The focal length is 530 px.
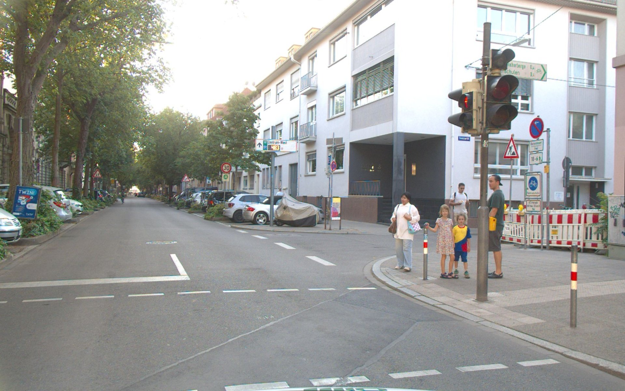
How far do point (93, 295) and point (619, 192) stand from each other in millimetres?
11817

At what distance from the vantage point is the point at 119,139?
4376 cm

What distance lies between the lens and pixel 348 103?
28640 millimetres

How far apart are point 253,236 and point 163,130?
155ft

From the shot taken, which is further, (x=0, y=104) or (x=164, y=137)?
(x=164, y=137)

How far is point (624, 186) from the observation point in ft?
41.5

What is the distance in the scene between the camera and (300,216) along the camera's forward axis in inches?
892

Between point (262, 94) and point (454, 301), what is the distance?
42.0m

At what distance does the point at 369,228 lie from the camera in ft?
73.5

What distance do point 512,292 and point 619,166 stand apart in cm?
649

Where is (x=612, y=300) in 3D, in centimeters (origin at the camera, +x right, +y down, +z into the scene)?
(425, 148, 757)

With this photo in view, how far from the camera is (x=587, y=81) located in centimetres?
2722

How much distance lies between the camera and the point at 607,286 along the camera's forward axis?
860 centimetres

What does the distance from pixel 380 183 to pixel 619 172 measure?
13.1 metres

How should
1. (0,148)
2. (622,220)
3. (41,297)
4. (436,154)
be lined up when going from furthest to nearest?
(0,148)
(436,154)
(622,220)
(41,297)

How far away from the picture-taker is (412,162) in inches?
1061

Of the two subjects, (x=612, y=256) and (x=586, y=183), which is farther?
(x=586, y=183)

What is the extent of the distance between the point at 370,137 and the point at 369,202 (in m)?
3.06

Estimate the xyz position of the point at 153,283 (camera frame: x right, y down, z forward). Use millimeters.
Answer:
(-2690, 1416, 8597)

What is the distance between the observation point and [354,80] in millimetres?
28263

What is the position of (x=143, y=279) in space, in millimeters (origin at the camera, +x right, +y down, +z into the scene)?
(-2995, 1415, 9013)

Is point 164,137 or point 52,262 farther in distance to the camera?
point 164,137

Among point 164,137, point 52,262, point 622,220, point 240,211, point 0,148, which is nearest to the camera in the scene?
point 52,262
